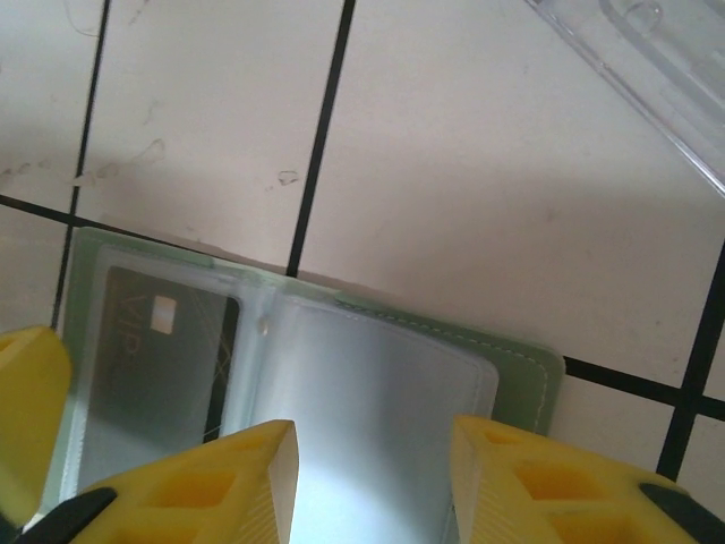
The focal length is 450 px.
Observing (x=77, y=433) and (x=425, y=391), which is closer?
(x=425, y=391)

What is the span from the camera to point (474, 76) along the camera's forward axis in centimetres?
11.0

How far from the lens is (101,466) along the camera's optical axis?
150mm

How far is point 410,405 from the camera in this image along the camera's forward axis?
0.112 m

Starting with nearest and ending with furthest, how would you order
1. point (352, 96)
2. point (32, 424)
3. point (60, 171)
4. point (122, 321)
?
point (32, 424) < point (352, 96) < point (122, 321) < point (60, 171)

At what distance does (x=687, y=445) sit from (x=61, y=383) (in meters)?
0.143

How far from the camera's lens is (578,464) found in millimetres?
69

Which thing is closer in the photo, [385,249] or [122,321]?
[385,249]

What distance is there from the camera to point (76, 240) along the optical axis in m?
0.165

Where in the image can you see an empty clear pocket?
(374, 387)

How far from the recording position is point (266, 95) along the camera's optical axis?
13.4cm

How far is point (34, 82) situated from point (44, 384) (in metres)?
0.140

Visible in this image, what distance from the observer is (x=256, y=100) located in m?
0.135

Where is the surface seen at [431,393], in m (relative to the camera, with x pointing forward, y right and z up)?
(0.110, 0.017, -0.029)

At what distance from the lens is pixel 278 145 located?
0.132m

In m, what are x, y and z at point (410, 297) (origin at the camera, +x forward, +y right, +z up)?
(0.116, 0.013, -0.005)

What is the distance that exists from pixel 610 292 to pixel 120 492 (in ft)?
0.328

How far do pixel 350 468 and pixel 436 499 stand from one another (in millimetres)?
23
